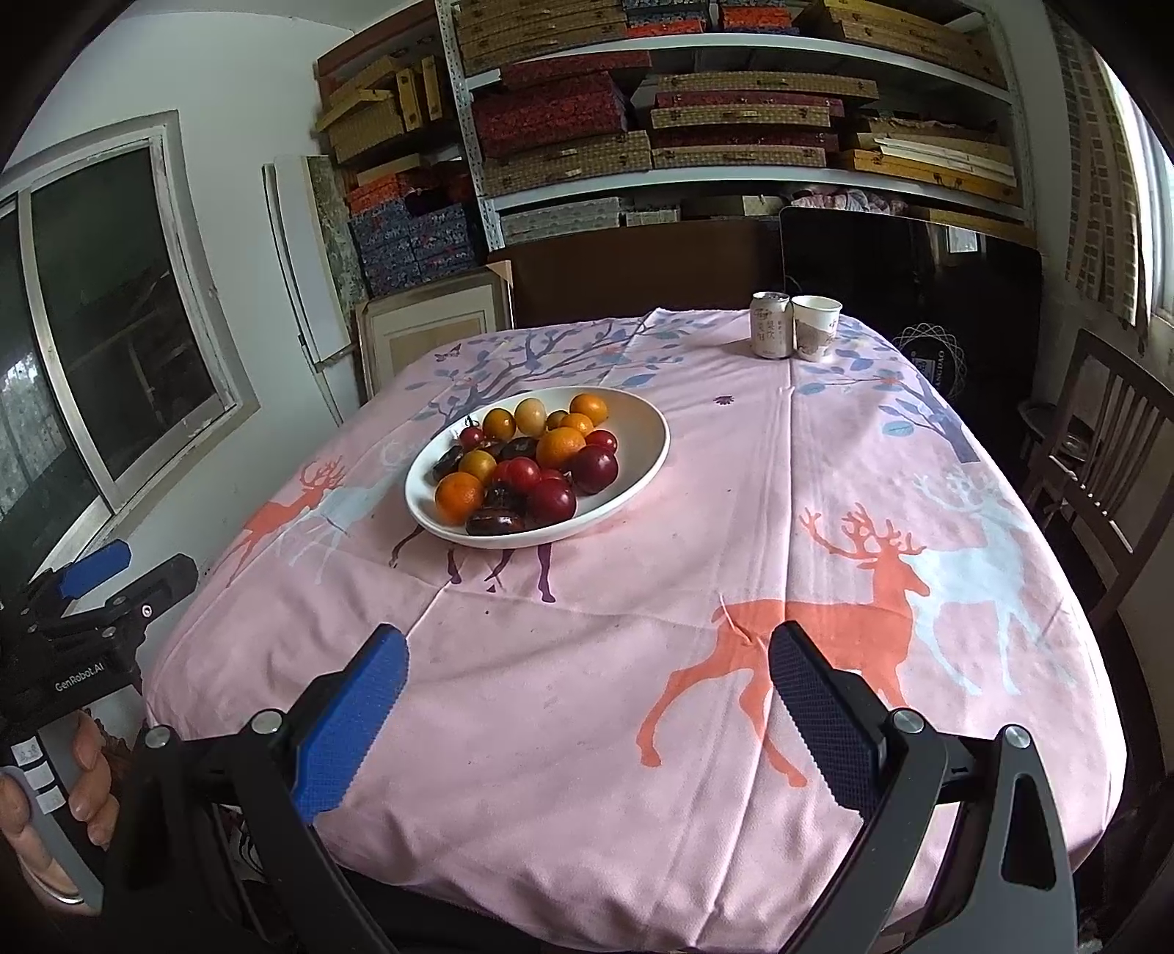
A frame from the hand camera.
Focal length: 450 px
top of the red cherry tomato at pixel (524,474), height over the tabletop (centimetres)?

Around 4.2 cm.

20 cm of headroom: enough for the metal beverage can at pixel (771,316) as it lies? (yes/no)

Yes.

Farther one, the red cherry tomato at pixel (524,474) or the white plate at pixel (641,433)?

The white plate.

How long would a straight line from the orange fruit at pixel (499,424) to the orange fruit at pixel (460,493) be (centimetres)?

Around 12.8 cm.

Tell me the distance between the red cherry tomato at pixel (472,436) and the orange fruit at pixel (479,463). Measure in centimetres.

Around 7.1 cm.

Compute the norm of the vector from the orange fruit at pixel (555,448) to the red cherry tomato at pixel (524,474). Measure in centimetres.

Around 4.2 cm.

